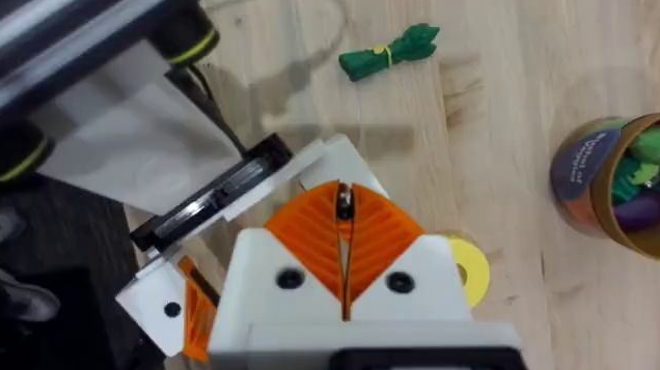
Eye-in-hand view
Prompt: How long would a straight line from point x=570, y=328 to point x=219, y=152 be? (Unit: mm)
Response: 467 millimeters

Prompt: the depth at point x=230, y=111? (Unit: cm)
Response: Approximately 40 centimeters.

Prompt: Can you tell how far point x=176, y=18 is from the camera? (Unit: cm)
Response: Looks like 10 centimeters.

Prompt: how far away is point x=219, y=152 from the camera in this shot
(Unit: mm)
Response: Somewhere near 199 millimeters.

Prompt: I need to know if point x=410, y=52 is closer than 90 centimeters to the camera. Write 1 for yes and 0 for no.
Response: 1

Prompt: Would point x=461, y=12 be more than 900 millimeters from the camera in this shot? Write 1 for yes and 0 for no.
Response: 0

